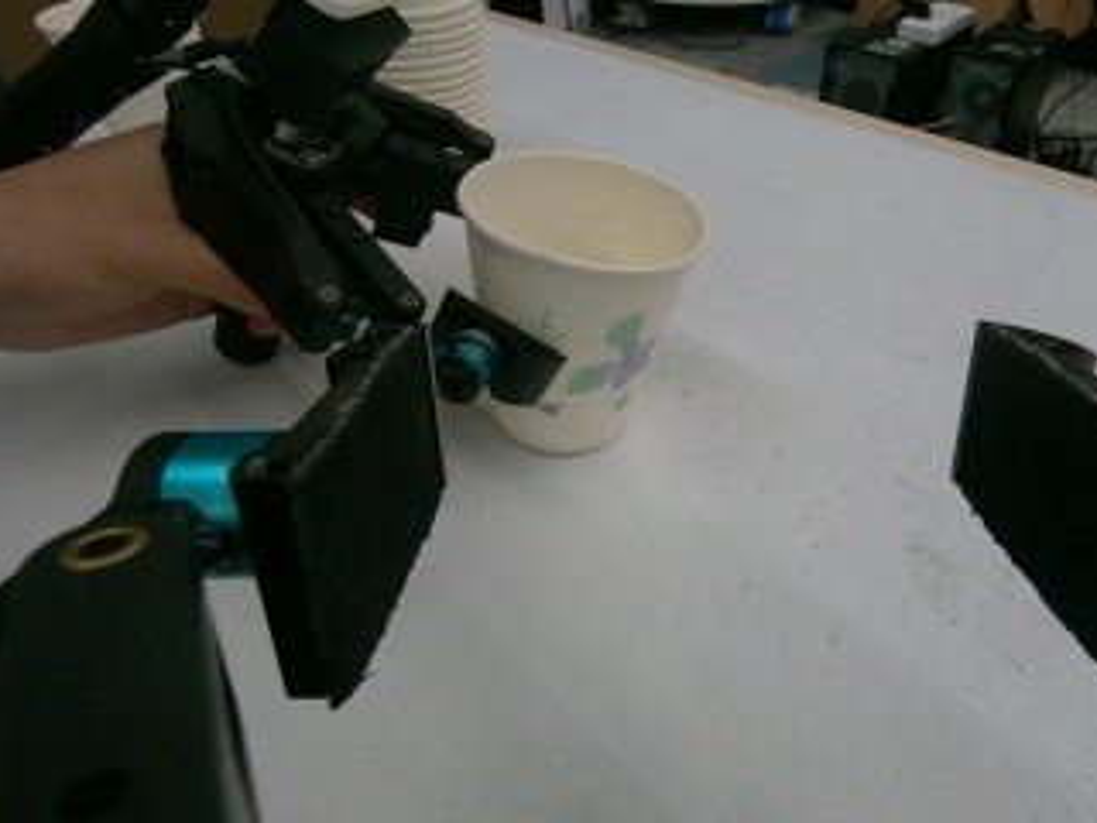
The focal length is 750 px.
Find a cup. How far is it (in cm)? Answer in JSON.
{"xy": [584, 231], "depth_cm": 25.7}
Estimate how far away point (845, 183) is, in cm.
41.9
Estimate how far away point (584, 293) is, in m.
0.208
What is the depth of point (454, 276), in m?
0.345
